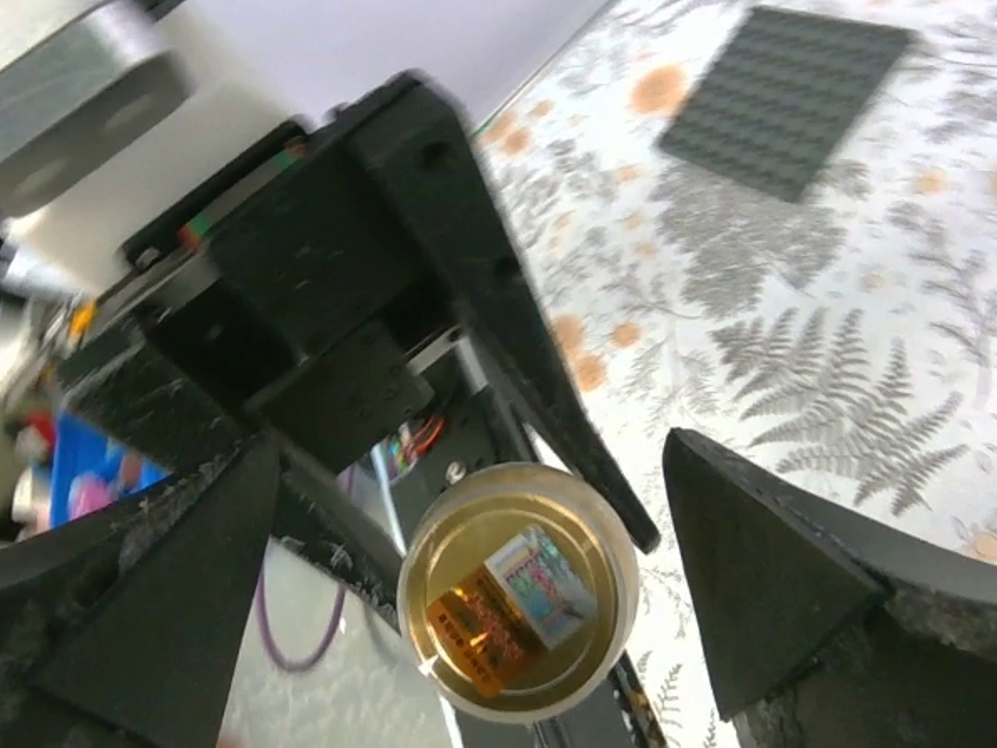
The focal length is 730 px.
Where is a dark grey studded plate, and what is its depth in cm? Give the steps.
Location: (775, 104)
Edges: (724, 177), (835, 19)
Apparent size = sqrt((835 - 724)^2 + (177 - 19)^2) = 193 px
Actual size ≈ 12.9 cm
Distance = focal length * actual size / apparent size = 730 * 12.9 / 193 = 48.8 cm
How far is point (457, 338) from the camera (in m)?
0.225
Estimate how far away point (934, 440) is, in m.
0.374
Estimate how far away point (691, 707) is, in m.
0.403
